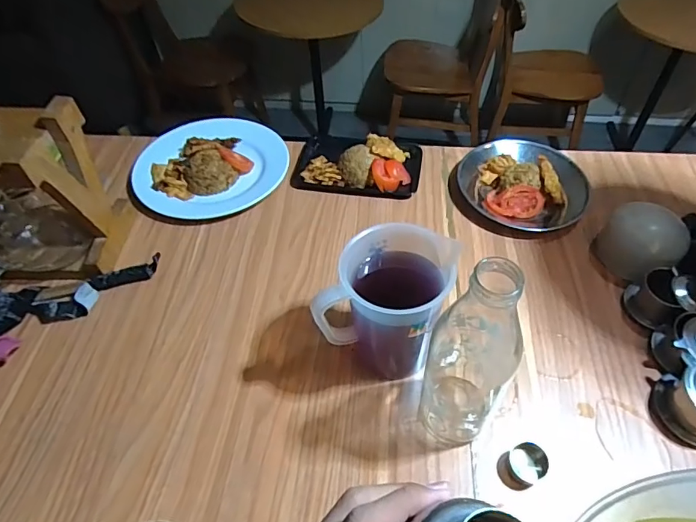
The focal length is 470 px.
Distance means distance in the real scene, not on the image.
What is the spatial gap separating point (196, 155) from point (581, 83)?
5.957 ft

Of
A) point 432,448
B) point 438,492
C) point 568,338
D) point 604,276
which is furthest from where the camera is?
point 604,276

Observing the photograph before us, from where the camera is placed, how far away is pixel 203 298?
2.212ft

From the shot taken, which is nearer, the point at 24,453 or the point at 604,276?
the point at 24,453

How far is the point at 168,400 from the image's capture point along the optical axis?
581 millimetres

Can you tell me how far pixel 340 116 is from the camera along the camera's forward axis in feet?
9.008

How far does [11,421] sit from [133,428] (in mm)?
144

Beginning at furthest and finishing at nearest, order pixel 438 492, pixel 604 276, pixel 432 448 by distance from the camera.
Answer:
1. pixel 604 276
2. pixel 432 448
3. pixel 438 492

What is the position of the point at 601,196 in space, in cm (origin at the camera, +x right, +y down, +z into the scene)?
(43.4, -11.1, 77.0)

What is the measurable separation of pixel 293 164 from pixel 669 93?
240.3 centimetres

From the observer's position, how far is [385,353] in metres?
0.556

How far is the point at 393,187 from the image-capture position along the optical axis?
778mm

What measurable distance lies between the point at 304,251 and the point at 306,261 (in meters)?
0.020

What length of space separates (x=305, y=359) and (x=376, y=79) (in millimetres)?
2212

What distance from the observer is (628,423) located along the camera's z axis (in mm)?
528

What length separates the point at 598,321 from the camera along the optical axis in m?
0.617

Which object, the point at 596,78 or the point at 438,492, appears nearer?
the point at 438,492

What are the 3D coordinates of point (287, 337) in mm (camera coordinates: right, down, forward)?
(-78, 100, 626)

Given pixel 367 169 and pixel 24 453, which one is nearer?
pixel 24 453

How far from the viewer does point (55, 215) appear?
0.662 metres

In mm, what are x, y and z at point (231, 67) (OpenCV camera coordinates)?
(-528, -889, 2204)

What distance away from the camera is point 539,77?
1994 mm

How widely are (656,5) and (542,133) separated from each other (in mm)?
793
